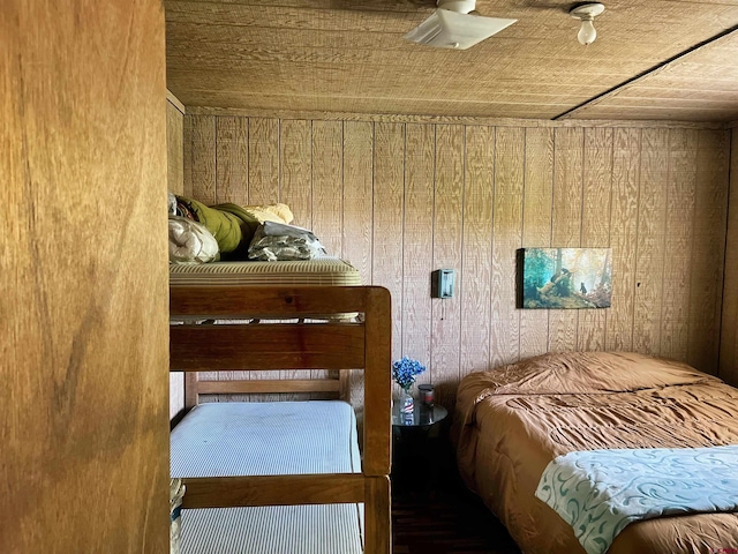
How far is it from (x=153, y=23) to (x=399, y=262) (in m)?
2.59

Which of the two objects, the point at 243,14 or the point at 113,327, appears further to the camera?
the point at 243,14

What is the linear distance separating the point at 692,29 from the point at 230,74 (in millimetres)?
1909

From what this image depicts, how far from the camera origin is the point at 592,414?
2516mm

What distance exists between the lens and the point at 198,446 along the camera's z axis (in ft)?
7.38

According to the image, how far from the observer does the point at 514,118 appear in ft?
10.3

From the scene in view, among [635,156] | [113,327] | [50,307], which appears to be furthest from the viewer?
[635,156]

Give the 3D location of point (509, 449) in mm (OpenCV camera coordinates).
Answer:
(671, 826, 2373)

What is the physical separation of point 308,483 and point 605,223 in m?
2.83

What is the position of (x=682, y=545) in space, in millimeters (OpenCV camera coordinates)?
(932, 798, 1475)

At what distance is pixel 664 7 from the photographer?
5.35 feet

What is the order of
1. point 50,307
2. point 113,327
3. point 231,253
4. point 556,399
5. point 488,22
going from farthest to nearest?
point 556,399
point 231,253
point 488,22
point 113,327
point 50,307

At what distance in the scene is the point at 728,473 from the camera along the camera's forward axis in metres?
1.84

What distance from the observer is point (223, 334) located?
109 cm

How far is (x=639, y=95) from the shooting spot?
269 centimetres

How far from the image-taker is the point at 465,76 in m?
2.34

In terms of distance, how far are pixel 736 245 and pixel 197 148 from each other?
3.47 metres

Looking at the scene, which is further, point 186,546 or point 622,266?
point 622,266

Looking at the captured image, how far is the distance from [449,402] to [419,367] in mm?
414

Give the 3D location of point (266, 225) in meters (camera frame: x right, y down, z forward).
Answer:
(-0.37, -0.19, 1.80)

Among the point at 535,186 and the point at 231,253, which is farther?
the point at 535,186

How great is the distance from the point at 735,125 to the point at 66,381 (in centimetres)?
398

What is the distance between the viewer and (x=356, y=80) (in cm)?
240
